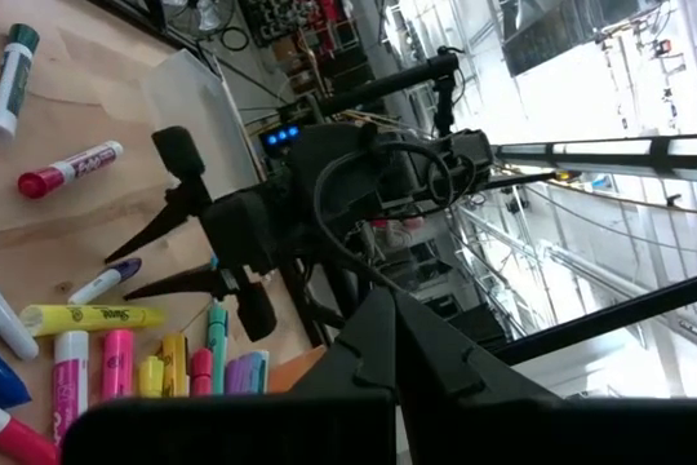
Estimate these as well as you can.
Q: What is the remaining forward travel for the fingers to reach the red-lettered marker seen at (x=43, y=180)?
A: 7.7 inches.
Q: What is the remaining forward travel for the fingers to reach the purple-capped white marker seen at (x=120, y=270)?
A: 8.7 inches.
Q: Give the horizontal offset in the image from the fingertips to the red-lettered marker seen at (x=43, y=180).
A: 9.4 inches to the left.
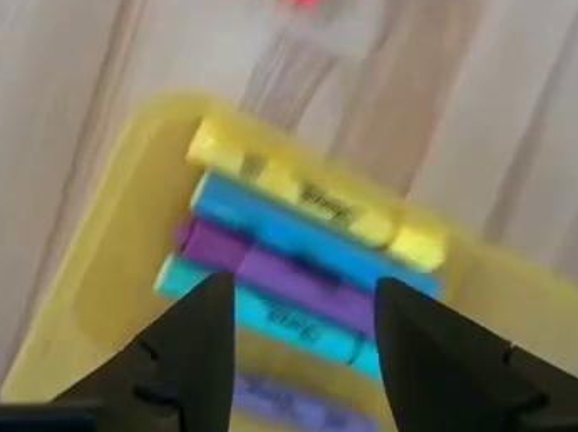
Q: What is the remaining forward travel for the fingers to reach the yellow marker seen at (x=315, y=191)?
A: 4.6 inches.
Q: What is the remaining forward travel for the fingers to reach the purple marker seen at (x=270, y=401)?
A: 3.8 inches.
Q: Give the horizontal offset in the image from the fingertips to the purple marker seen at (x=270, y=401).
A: 0.3 inches to the left.
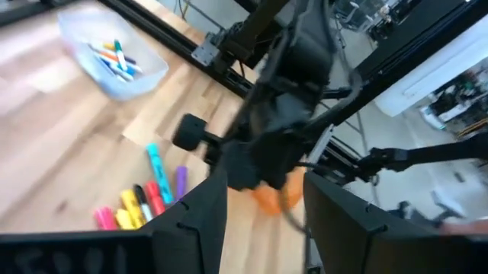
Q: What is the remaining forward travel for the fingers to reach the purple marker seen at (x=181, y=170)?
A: 13.1 inches.
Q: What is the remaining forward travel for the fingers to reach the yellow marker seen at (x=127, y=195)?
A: 9.6 inches.
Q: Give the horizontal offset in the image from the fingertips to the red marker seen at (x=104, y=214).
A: 8.5 inches to the left.
